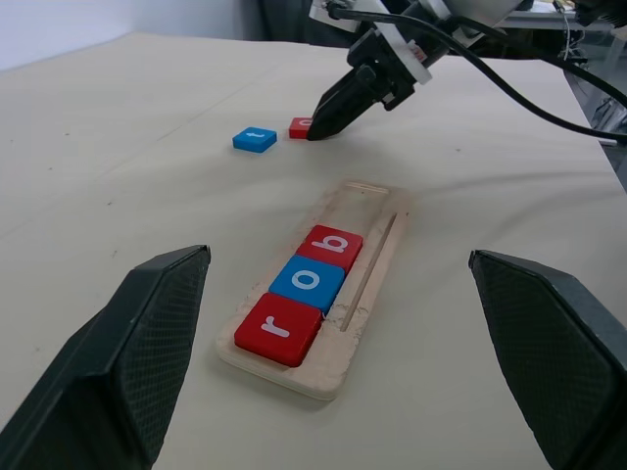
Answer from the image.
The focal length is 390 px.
Which of these two is further from the camera: the spot at (200, 448), the spot at (315, 262)? Answer: The spot at (315, 262).
How far does the spot at (606, 17) lie from the point of view of this shot (inches)? Answer: Somewhere near 10.2 inches.
how far is it the spot at (315, 262) to the spot at (200, 448)
Measure in inches. Answer: They're about 3.8 inches apart.
Let me know the depth of the spot at (410, 230). Measure in inches. Answer: I'd say 9.3 inches.
Depth to the spot at (602, 320), please. Measure in inches. Answer: It's roughly 2.5 inches from the lens.
Who is nearer to the camera, the spot at (231, 21) or the spot at (294, 399)? Answer: Looks like the spot at (294, 399).
Q: distance between the spot at (602, 320) and the spot at (294, 399) (inches)? Answer: I'd say 4.4 inches.
